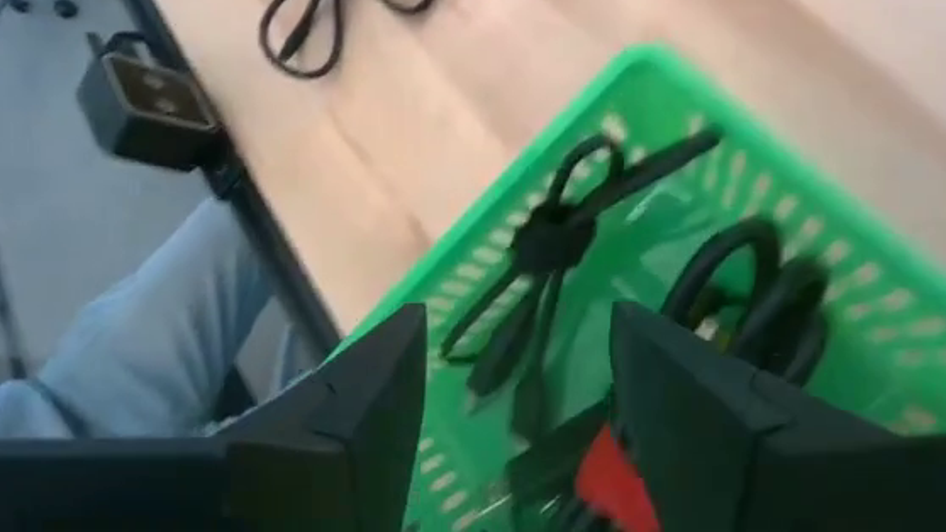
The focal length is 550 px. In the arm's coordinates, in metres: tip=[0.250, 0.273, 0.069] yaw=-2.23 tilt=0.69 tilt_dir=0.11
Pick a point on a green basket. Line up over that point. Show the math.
Green basket: pixel (918, 370)
Where the gripper would land: (624, 312)
Offset right in the image ≈ 0.073 m
Offset up in the image ≈ -0.013 m
Image right, in the arm's axes = (cos(yaw), sin(yaw)) = (cos(-2.23), sin(-2.23)) = (-0.612, -0.790)
Image up, in the arm's axes = (-sin(yaw), cos(yaw)) = (0.790, -0.612)
Move = offset right × image right + offset up × image up = 0.073 × (-0.612, -0.790) + (-0.013) × (0.790, -0.612) = (-0.055, -0.050) m
Target = tip + move = (0.250, 0.273) + (-0.055, -0.050) = (0.195, 0.223) m
Length of the move = √((-0.055)² + (-0.050)²) = 0.074 m
Already lined up (within 0.02 m)? 0.074 ≥ 0.02, so no
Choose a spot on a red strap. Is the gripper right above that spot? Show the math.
Red strap: pixel (612, 490)
Where the gripper would land: (624, 312)
Offset right in the image ≈ 0.005 m (measured parallel to the ground, though from here the point appears left of the landing spot)
Offset up in the image ≈ -0.044 m
Image right, in the arm's axes = (cos(yaw), sin(yaw)) = (cos(-2.23), sin(-2.23)) = (-0.612, -0.790)
Image up, in the arm's axes = (-sin(yaw), cos(yaw)) = (0.790, -0.612)
Move = offset right × image right + offset up × image up = 0.005 × (-0.612, -0.790) + (-0.044) × (0.790, -0.612) = (-0.038, 0.023) m
Target = tip + move = (0.250, 0.273) + (-0.038, 0.023) = (0.212, 0.296) m
Length of the move = √((-0.038)² + 0.023²) = 0.044 m
Lined up (within 0.02 m)? 0.044 ≥ 0.02, so no
